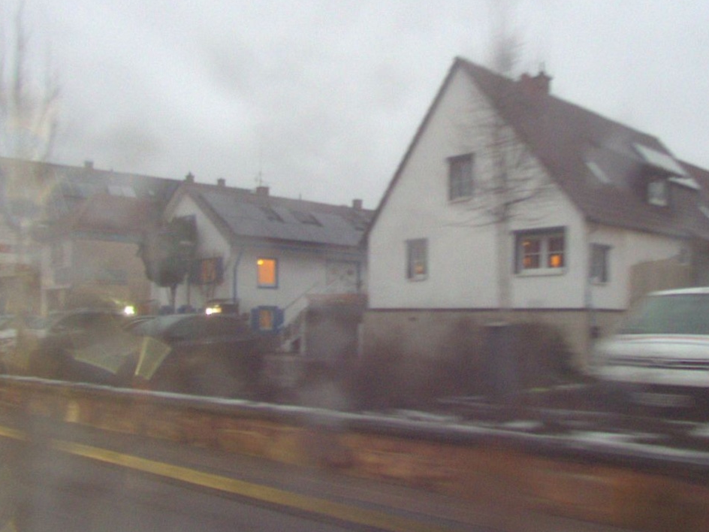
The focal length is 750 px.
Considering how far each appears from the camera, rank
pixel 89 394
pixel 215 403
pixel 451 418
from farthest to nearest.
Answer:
pixel 89 394 → pixel 215 403 → pixel 451 418

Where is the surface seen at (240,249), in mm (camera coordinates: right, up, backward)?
(-5189, 722, -34567)

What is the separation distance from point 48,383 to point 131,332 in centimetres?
128

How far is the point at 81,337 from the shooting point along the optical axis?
10829mm

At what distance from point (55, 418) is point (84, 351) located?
119 cm

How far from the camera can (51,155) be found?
1313 cm

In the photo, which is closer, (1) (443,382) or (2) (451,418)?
(2) (451,418)

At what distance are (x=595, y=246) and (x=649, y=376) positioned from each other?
14262 mm

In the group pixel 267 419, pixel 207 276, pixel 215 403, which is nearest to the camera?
pixel 267 419

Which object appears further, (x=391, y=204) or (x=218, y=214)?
(x=218, y=214)

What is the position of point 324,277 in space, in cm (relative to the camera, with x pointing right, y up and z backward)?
(-147, -60, -3792)

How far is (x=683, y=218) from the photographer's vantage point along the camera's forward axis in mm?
25706

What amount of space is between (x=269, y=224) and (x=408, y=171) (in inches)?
504

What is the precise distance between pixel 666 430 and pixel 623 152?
70.1 ft

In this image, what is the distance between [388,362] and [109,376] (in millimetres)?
4491

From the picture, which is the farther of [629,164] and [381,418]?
[629,164]

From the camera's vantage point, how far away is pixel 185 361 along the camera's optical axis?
931 centimetres

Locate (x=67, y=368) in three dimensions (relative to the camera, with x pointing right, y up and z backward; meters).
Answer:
(-4.14, -1.45, -10.86)

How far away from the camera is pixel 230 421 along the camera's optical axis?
24.1 feet

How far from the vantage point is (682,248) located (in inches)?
964

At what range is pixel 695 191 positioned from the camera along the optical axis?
30300mm

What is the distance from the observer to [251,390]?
27.7 feet

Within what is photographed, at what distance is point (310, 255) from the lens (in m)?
37.4
